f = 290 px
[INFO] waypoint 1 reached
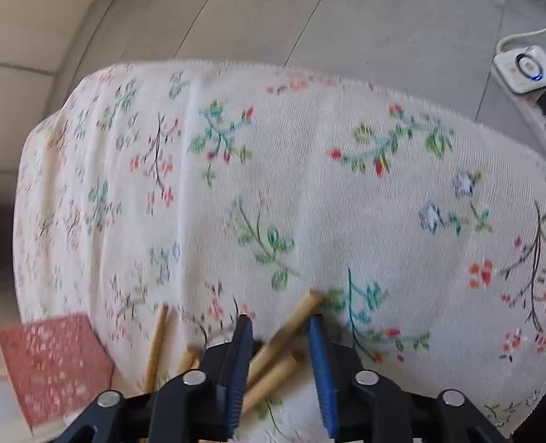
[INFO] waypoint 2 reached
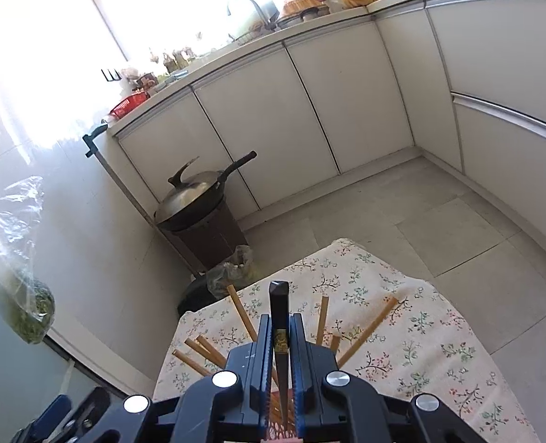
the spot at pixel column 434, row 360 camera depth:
32.1 centimetres
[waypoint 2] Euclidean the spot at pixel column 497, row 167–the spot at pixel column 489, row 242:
24.0 centimetres
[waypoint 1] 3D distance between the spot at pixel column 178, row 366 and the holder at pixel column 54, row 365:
12.1 centimetres
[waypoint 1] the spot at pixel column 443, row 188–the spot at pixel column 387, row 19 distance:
40.8 centimetres
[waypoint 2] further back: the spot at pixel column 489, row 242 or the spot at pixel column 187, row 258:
the spot at pixel column 187, row 258
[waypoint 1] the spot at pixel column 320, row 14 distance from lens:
38.7 centimetres
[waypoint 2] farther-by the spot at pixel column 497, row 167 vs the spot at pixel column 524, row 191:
9.3 centimetres
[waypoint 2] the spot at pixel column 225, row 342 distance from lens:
52.3 centimetres
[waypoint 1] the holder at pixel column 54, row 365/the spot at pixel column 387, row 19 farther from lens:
the spot at pixel column 387, row 19
